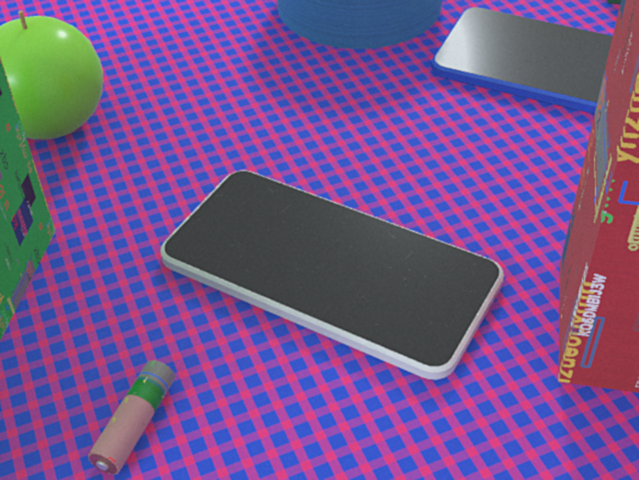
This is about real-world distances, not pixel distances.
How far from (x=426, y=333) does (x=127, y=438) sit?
0.14 m

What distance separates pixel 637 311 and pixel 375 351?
113 mm

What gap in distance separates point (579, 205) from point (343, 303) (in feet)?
0.38

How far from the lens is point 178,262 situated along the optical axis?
1.482 ft

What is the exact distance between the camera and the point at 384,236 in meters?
0.46

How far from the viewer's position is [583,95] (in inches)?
21.22

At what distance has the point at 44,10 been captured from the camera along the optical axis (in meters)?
0.64

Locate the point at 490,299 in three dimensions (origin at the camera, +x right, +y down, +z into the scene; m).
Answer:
(0.080, 0.028, 0.431)

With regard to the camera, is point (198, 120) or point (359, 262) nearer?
point (359, 262)

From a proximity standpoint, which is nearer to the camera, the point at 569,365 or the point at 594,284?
the point at 594,284

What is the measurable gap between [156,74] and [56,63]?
0.310 ft

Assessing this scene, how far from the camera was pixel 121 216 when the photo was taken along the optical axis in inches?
19.18

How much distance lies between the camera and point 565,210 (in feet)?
1.58

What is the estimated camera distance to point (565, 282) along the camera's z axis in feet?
1.38

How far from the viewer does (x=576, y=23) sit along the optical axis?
1.996 ft

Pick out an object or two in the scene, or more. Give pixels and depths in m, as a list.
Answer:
- battery (131, 417): 0.381 m

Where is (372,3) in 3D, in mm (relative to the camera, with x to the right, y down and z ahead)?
(33, -146, 570)

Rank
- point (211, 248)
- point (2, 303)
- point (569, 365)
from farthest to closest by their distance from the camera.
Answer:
point (211, 248) → point (2, 303) → point (569, 365)
